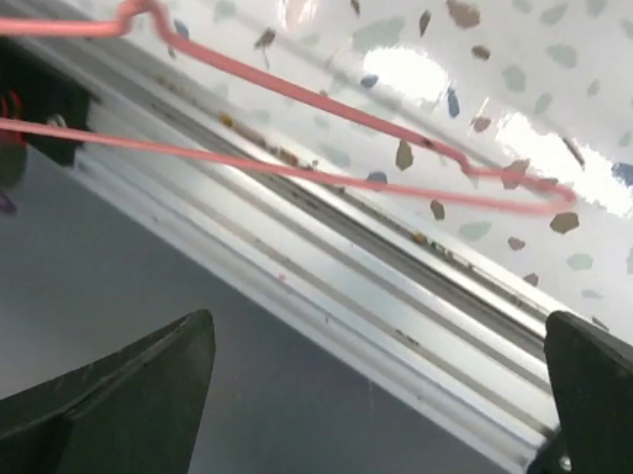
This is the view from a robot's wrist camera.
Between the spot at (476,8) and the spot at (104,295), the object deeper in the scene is the spot at (104,295).
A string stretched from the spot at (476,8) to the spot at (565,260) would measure 0.148 m.
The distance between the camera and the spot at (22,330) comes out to 0.606 m.
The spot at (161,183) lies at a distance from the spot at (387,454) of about 0.267 m.
